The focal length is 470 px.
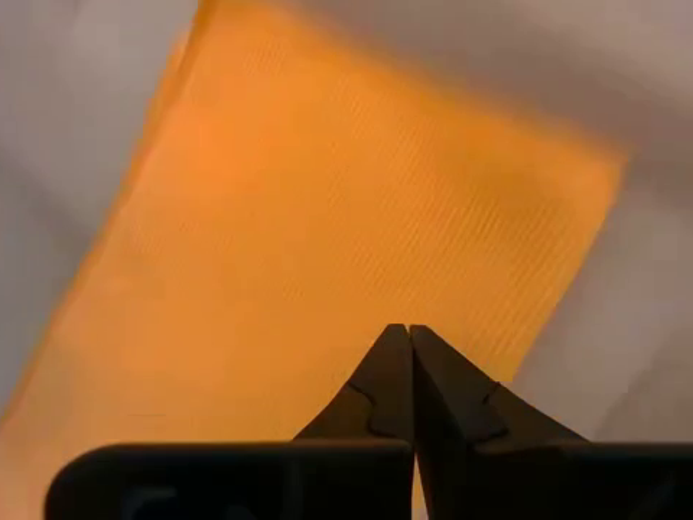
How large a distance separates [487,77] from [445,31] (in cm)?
2.1

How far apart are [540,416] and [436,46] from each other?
4.74 inches

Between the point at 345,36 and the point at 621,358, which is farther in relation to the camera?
the point at 345,36

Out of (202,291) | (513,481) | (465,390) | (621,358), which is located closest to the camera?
(513,481)

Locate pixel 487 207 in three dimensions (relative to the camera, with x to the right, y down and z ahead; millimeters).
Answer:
(41, -15, 136)

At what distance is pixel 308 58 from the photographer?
0.16 meters

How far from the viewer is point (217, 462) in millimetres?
36

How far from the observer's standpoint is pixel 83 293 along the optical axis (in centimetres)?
18.8

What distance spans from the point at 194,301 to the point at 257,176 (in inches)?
1.97

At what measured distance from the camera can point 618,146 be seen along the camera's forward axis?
0.410 feet

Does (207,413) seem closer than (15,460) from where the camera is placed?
Yes

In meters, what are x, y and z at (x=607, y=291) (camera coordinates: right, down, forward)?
(0.071, 0.008, 0.123)

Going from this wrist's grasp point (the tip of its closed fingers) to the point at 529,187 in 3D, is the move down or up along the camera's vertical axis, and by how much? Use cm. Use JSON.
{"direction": "up", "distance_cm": 4.0}

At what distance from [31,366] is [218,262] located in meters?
0.10

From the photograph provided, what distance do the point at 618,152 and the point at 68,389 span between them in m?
0.21

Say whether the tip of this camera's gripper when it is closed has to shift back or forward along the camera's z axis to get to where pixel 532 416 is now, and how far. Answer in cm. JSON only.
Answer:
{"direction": "back", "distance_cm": 4.5}

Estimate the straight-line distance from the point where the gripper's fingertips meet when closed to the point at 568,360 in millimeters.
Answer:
49

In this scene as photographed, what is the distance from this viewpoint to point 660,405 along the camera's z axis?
0.384 ft

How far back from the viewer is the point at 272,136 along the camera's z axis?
0.531 feet

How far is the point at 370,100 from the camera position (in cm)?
15.0

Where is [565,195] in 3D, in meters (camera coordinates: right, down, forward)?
(0.062, -0.018, 0.128)

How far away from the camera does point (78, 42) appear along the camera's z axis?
19.8 cm

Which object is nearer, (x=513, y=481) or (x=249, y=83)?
(x=513, y=481)

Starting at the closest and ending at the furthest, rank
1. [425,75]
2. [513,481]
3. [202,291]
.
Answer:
[513,481]
[425,75]
[202,291]

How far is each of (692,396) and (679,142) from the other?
0.07 meters

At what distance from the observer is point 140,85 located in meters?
0.18

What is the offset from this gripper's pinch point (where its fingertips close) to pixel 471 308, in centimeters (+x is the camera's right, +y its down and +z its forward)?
(2.0, -0.5, 2.8)
